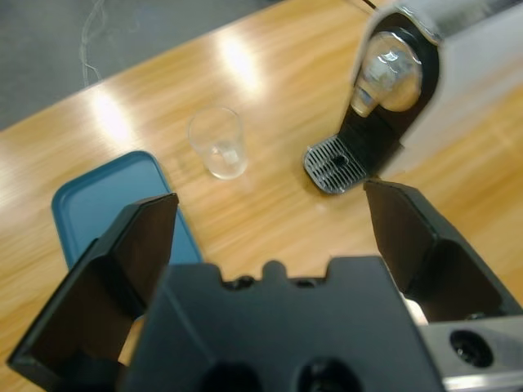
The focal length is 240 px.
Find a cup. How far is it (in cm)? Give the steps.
Location: (215, 130)
Endpoints: (212, 107), (221, 178)
Apparent size = √((221 - 212)² + (178 - 107)²) = 72 px
True size ≈ 11.9 cm
Depth = focal length · true size / apparent size = 240 · 11.9 / 72 = 39.7 cm
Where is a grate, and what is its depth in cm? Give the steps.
Location: (333, 167)
Endpoints: (316, 144), (348, 187)
Apparent size = √((348 - 316)² + (187 - 144)²) = 54 px
True size ≈ 8.1 cm
Depth = focal length · true size / apparent size = 240 · 8.1 / 54 = 36.0 cm
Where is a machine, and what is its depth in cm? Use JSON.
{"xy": [436, 60], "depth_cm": 18.6}
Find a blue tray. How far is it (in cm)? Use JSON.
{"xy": [87, 203], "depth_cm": 37.7}
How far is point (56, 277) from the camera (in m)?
0.346
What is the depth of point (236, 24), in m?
0.479
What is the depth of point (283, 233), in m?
0.353
